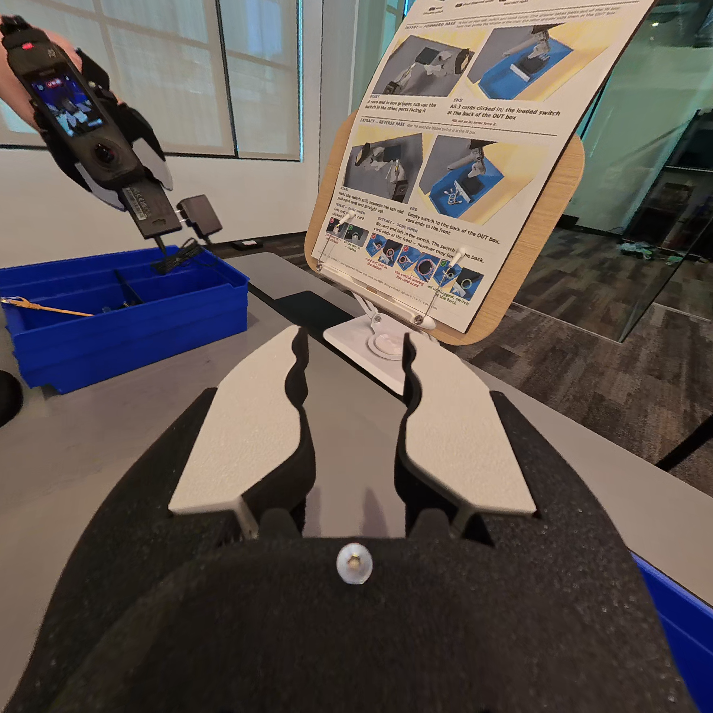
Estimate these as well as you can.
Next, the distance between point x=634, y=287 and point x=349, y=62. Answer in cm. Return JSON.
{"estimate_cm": 371.4}
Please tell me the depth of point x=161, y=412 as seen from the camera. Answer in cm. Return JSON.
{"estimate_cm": 38.5}
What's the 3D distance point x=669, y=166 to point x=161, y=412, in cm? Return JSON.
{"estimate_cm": 737.7}
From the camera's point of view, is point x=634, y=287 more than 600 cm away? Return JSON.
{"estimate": false}
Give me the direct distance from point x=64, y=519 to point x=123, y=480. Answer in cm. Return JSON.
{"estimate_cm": 32.9}
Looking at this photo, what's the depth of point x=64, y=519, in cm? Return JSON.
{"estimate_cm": 27.6}
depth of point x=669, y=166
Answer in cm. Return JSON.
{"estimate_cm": 469.0}
